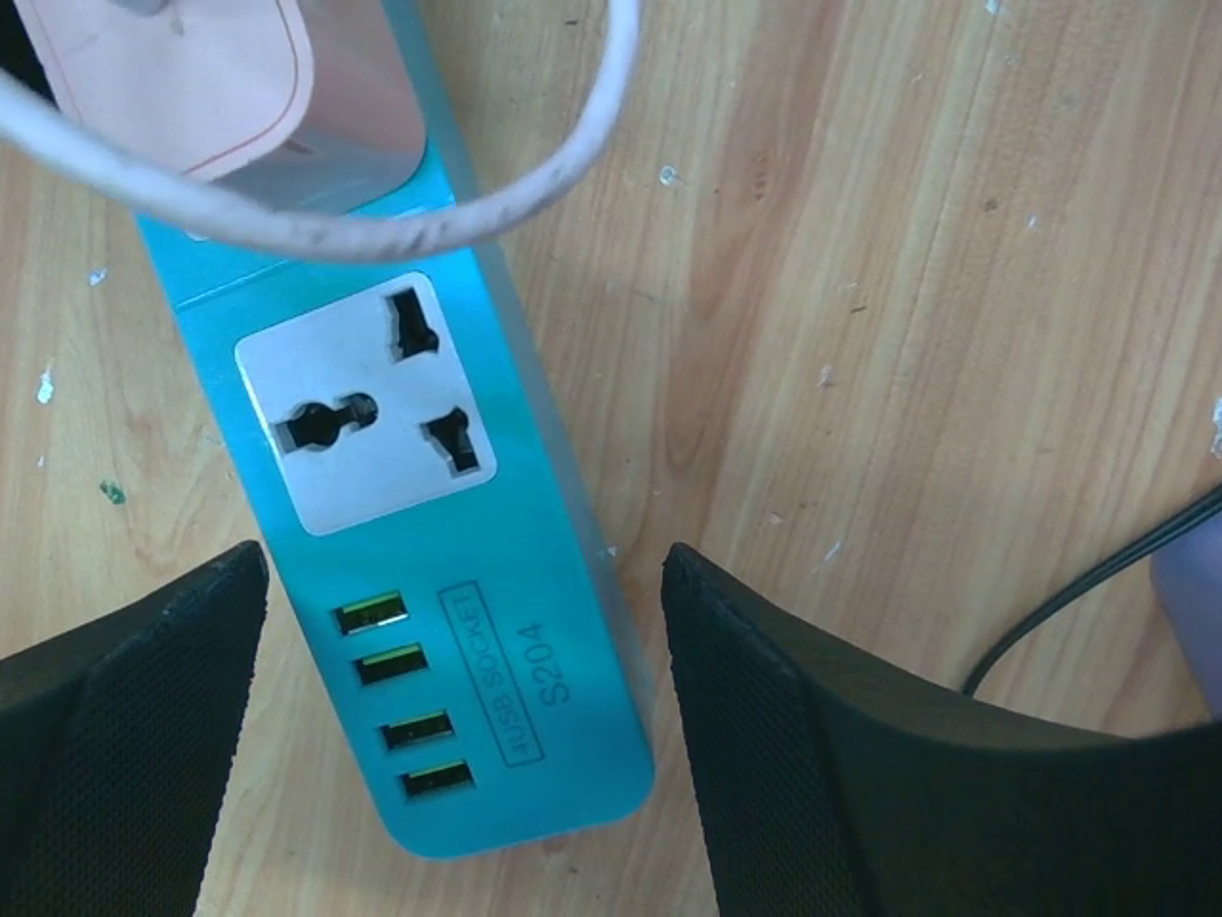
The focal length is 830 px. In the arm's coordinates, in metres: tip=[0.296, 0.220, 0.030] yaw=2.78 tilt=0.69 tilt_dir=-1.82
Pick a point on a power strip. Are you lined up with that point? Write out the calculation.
Power strip: pixel (369, 363)
Where the gripper would land if lowered straight down: (461, 561)
Error right in the picture ≈ -0.011 m
Error up in the picture ≈ 0.038 m
Picture right, in the arm's axes = (cos(yaw), sin(yaw)) = (cos(2.78), sin(2.78)) = (-0.935, 0.354)
Picture up, in the arm's axes = (-sin(yaw), cos(yaw)) = (-0.354, -0.935)
Move = error right * picture right + error up * picture up = -0.011 * (-0.935, 0.354) + 0.038 * (-0.354, -0.935) = (-0.003, -0.039) m
Goal = tip + move = (0.296, 0.220) + (-0.003, -0.039) = (0.293, 0.181) m
Distance to move = sqrt((-0.003)^2 + (-0.039)^2) = 0.039 m
Lined up (within 0.02 m)? 0.039 >= 0.02, so no
